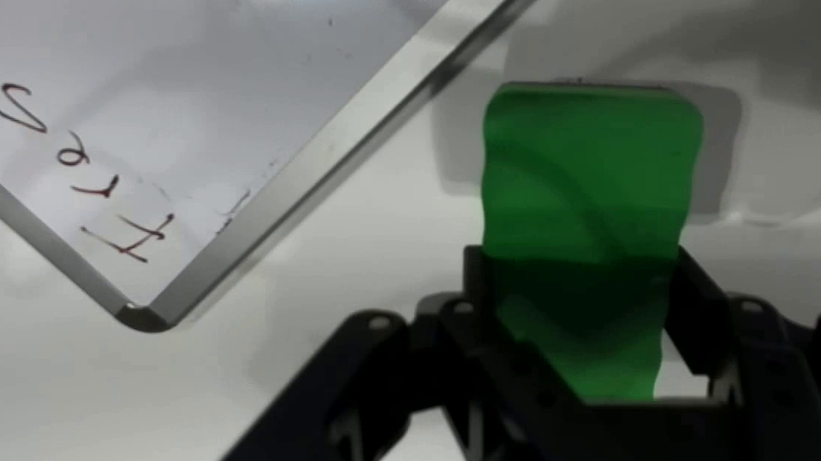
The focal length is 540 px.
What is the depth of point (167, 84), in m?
0.196
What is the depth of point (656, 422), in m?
0.091
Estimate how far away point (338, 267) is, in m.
0.223
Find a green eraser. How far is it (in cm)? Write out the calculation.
Location: (591, 145)
Edge pixels: (483, 238), (677, 247)
Span in pixels = √((677 - 483)² + (247 - 238)²) = 194 px
Physical span ≈ 5.1 cm
Depth = focal length × physical span / span in pixels = 540 × 5.1 / 194 = 14.2 cm
